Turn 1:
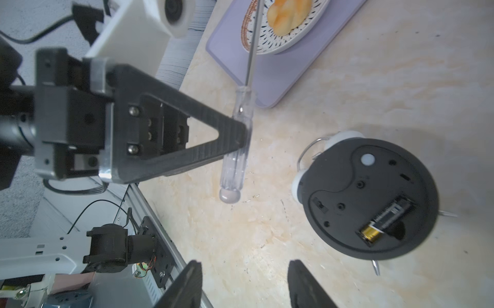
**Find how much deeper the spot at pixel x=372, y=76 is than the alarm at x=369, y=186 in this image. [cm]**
7.1

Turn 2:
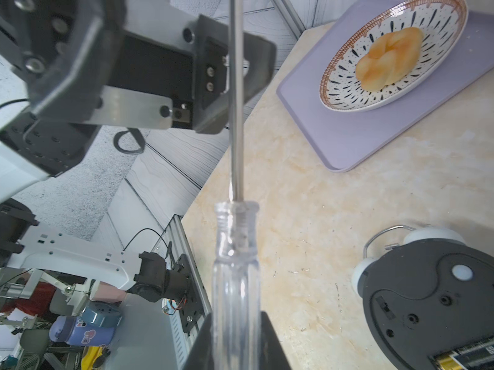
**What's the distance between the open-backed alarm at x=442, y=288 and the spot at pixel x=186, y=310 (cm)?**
44.1

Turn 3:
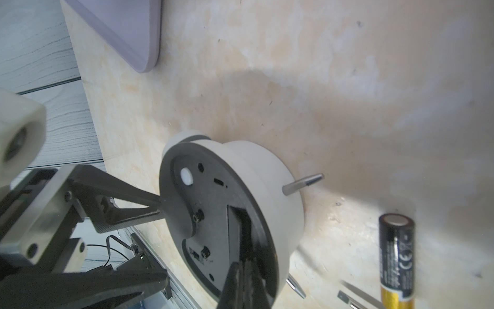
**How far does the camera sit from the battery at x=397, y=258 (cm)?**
8.6

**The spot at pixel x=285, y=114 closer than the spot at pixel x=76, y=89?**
Yes

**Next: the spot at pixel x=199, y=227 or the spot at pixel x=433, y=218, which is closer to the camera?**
spot at pixel x=433, y=218

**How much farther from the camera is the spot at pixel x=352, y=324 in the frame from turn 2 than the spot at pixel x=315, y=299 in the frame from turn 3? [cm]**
11.7

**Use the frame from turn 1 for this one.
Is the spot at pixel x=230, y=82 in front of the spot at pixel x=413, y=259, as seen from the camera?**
No

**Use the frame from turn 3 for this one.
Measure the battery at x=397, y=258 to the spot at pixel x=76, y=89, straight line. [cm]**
67.2

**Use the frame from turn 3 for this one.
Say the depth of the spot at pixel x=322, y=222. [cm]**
12.0

